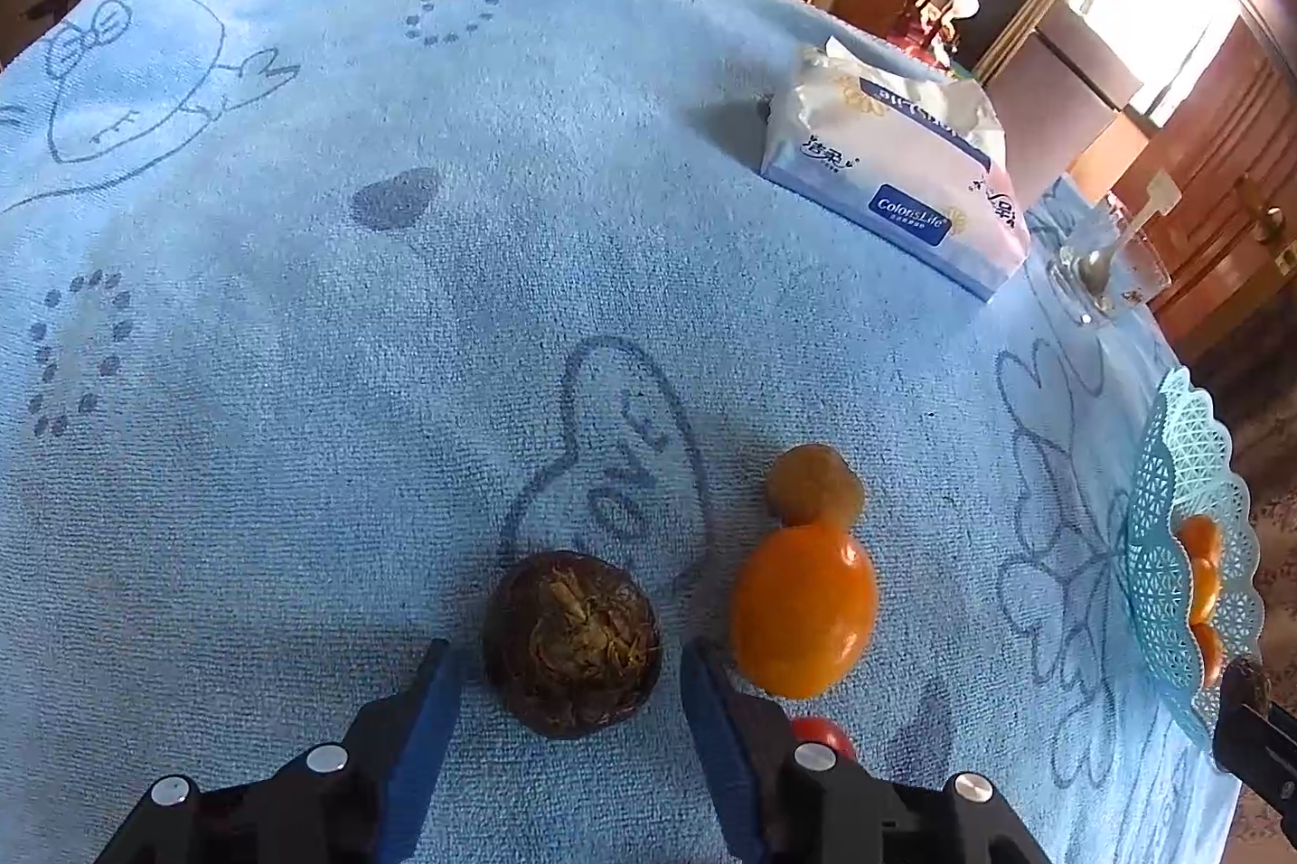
Pulling a blind down over this picture from the top, which disappears first: the small tan fruit at (813,484) or the dark brown round fruit at (572,643)?
The small tan fruit.
From the camera's view, to catch the dark brown round fruit at (572,643) before it topples sideways into the small tan fruit at (813,484), put the support on its right or left side?
Right.
To bring the dark brown round fruit at (572,643) toward the orange fruit at (801,608), should the gripper drag it rightward in the image?
Yes.
